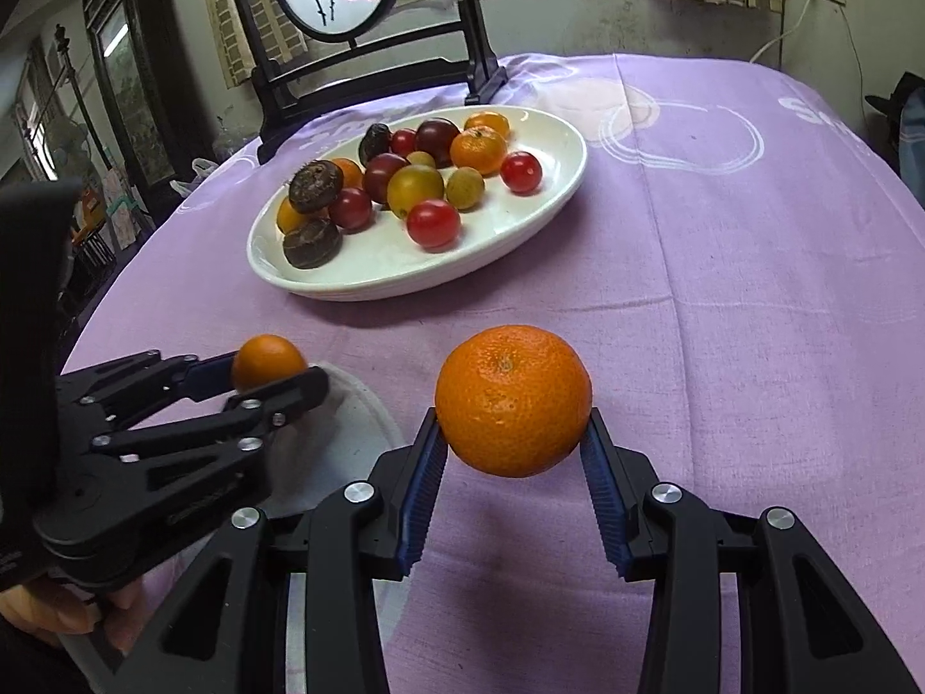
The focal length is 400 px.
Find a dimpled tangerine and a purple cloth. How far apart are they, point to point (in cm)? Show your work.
Dimpled tangerine: at (512, 400), depth ≈ 10.0 cm
Purple cloth: at (769, 266), depth ≈ 19.0 cm
Offset across the image ≈ 15.4 cm
Depth offset = 19.0 − 10.0 = 9.0 cm
Distance = √(offset across the image² + depth offset²) = √(15.4² + 9.0²) = 17.8 cm
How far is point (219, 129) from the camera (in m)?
1.162
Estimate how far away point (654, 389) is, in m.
0.161
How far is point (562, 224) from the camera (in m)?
0.244
